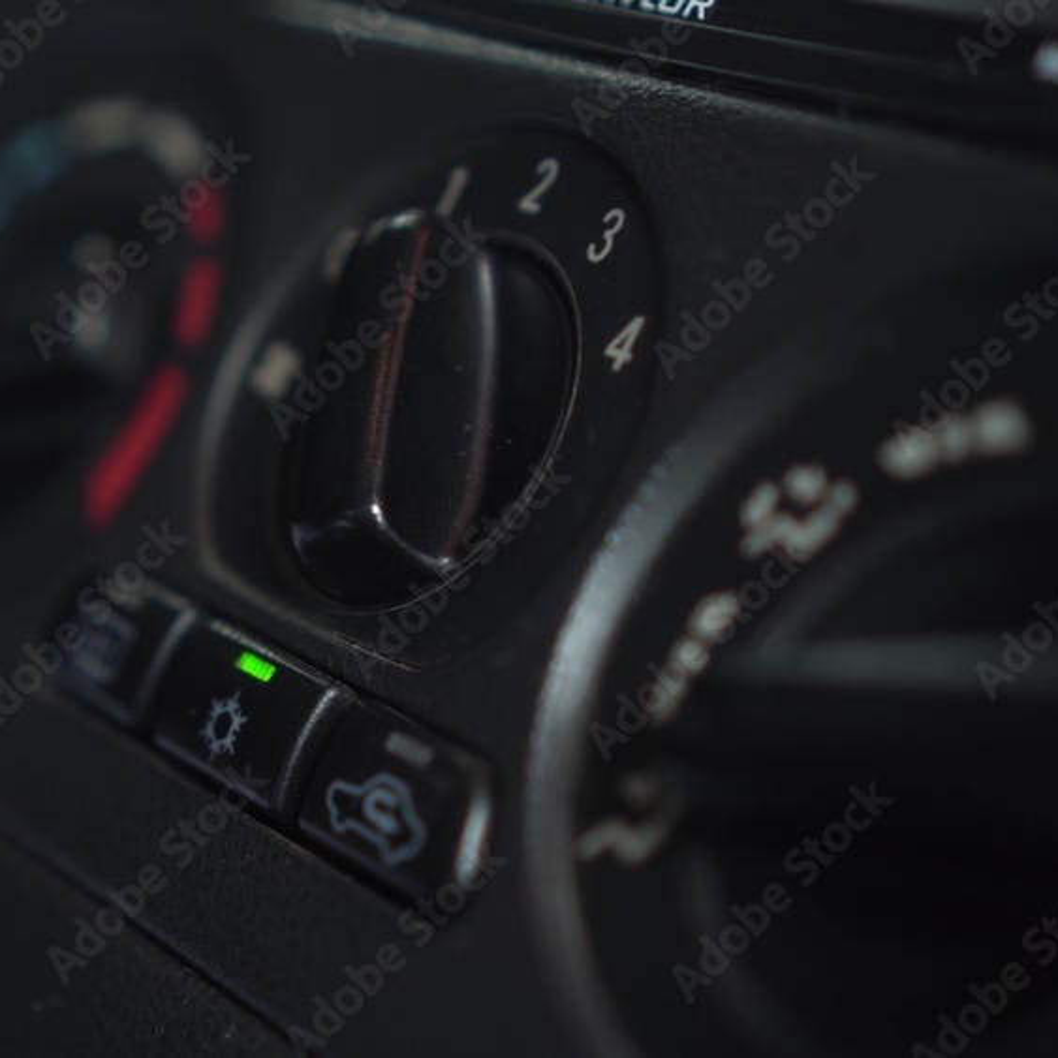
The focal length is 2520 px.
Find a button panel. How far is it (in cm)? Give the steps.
Pixel: (282, 735)
Edges: (68, 615), (485, 852)
Apparent span = sqrt((485 - 68)^2 + (852 - 615)^2) = 480 px
Real span ≈ 4.9 cm
Distance from the camera = focal length * real span / apparent span = 2520 * 4.9 / 480 = 25.7 cm
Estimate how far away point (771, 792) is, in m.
0.232
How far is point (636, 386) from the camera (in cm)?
24.6
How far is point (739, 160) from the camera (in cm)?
24.6
